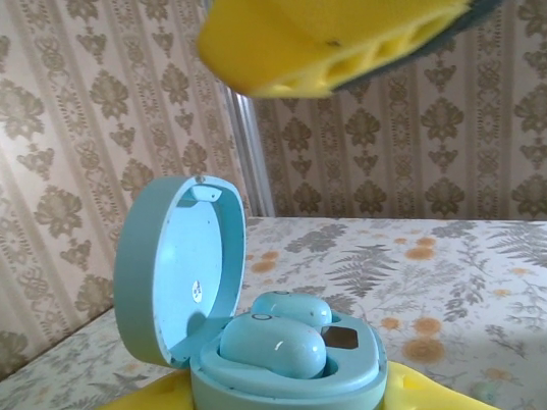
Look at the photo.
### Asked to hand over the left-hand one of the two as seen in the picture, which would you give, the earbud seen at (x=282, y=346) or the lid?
the lid

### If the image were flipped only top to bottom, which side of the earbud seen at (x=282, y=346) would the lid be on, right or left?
left

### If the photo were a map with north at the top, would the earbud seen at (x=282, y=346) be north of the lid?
no

